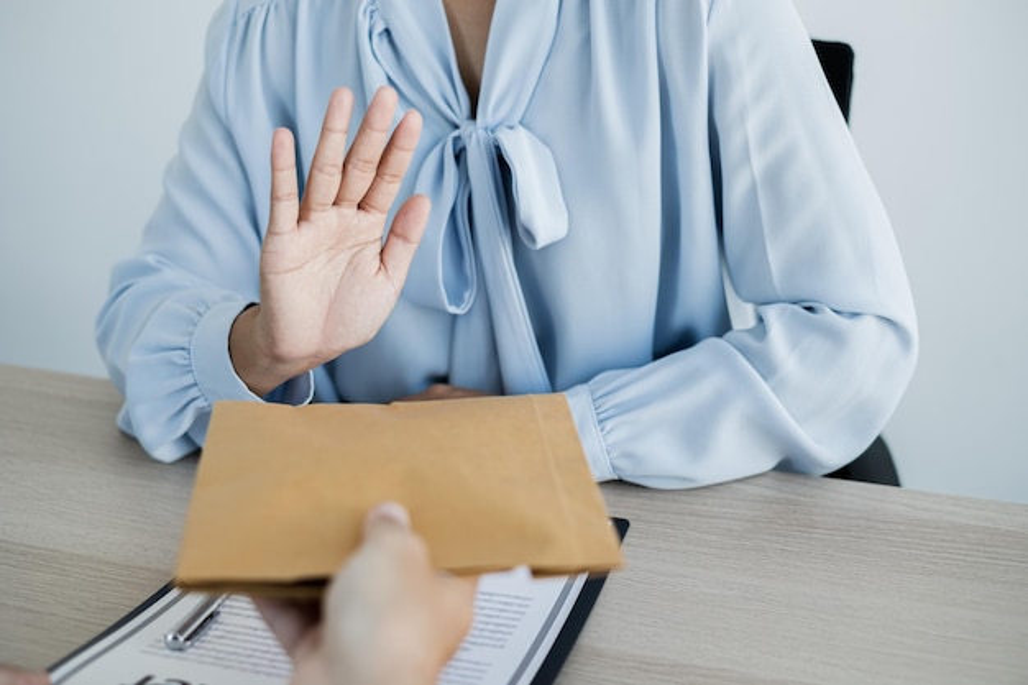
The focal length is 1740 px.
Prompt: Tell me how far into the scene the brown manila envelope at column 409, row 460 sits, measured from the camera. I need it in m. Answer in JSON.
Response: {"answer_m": 1.0}

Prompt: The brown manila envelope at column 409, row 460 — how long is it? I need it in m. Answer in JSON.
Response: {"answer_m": 0.2}

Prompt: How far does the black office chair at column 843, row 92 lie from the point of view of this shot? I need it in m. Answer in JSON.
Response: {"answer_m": 1.7}

